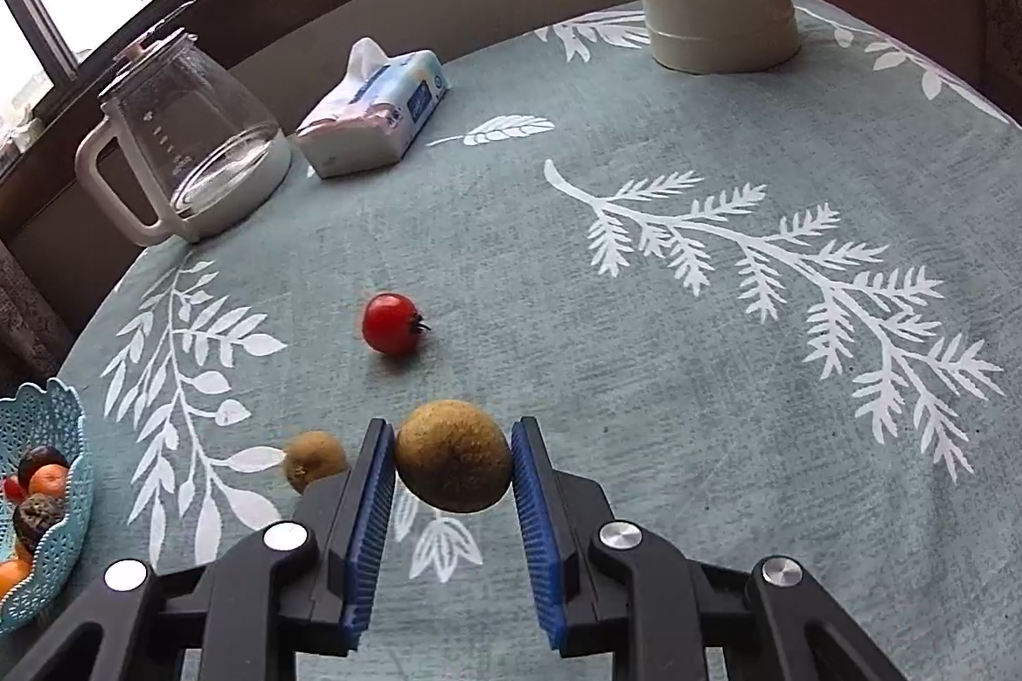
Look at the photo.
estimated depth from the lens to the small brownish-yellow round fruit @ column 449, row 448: 0.11 metres
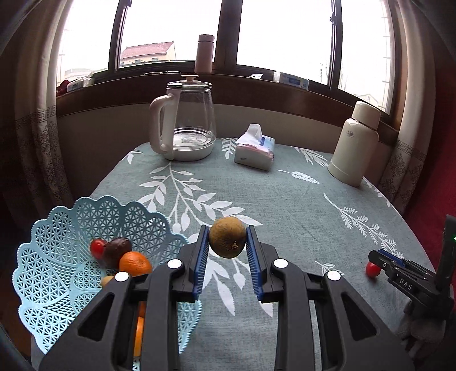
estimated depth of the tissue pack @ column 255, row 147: 0.41 metres
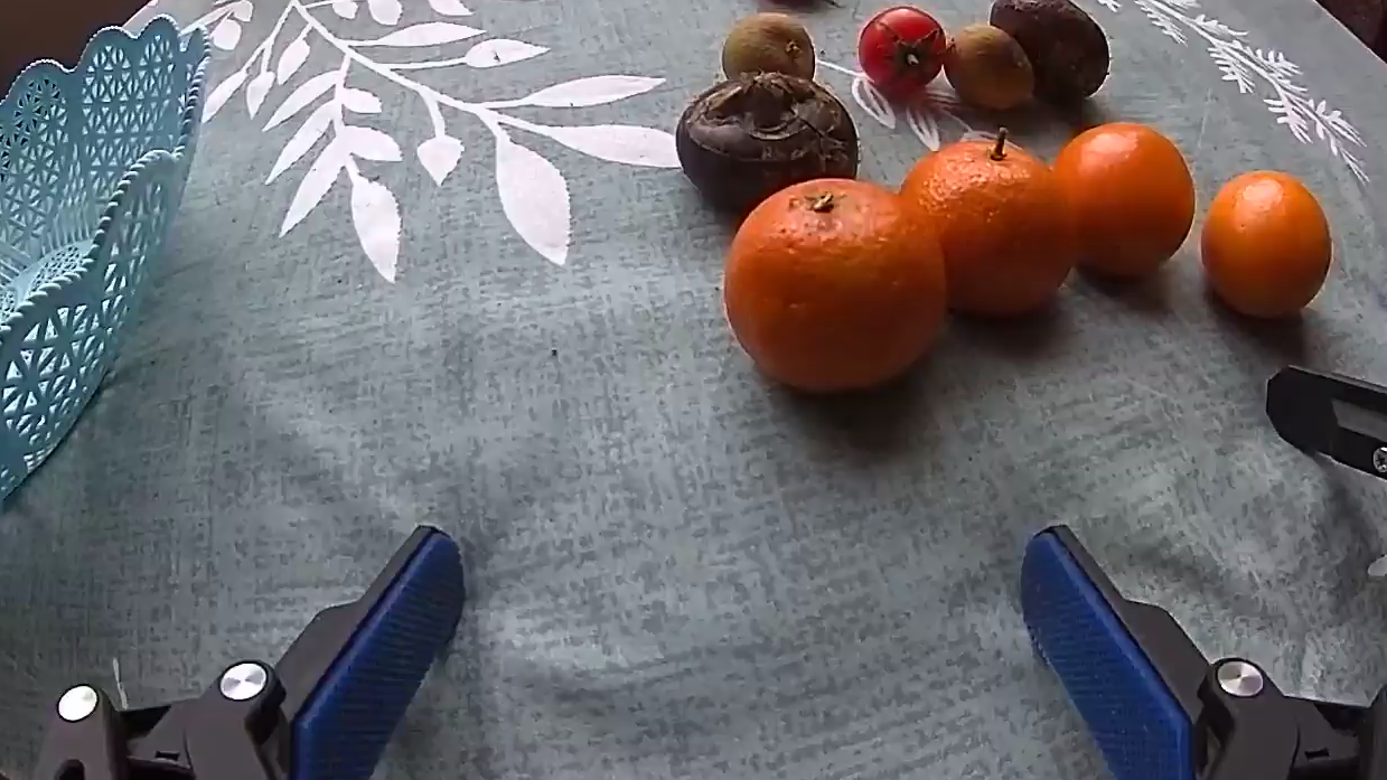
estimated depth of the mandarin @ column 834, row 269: 0.11 metres
